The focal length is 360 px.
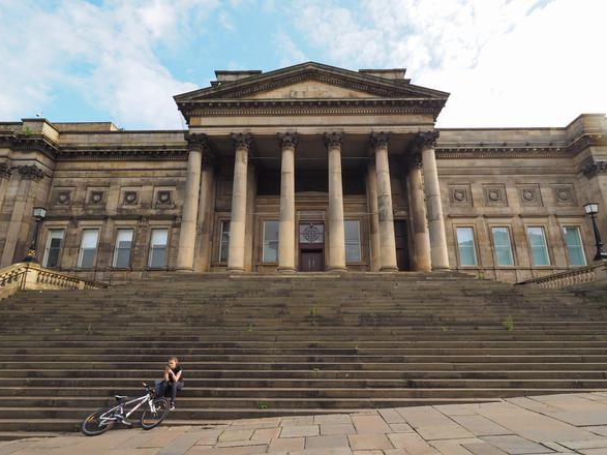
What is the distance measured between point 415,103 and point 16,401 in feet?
74.3

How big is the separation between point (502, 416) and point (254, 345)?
6.42 m

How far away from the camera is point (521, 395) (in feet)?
27.2

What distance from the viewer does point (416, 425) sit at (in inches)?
251

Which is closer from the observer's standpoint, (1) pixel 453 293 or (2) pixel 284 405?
(2) pixel 284 405

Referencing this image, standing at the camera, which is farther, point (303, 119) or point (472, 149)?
point (472, 149)

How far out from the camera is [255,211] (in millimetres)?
26052

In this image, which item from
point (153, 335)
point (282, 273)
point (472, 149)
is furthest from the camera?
point (472, 149)

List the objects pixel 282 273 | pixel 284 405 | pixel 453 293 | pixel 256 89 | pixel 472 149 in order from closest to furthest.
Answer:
pixel 284 405 → pixel 453 293 → pixel 282 273 → pixel 256 89 → pixel 472 149

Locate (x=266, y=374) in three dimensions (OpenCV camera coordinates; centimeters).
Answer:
(-96, 378, 925)

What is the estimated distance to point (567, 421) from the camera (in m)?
6.05

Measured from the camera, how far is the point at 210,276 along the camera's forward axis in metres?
19.1

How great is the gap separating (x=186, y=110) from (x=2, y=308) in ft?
46.7

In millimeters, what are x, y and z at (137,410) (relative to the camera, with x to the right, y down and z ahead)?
(-3503, 3840, 7584)

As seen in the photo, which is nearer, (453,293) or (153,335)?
(153,335)

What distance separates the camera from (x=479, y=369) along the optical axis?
30.6 feet

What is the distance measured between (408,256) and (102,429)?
21172 mm

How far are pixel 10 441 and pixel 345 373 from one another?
7081 millimetres

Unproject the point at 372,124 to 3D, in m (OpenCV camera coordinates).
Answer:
(4.30, -6.39, 22.35)

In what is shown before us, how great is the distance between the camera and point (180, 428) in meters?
7.16

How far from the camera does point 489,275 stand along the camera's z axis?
25.1 m

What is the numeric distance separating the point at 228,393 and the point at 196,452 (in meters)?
2.84

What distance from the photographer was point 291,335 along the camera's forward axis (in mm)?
11259
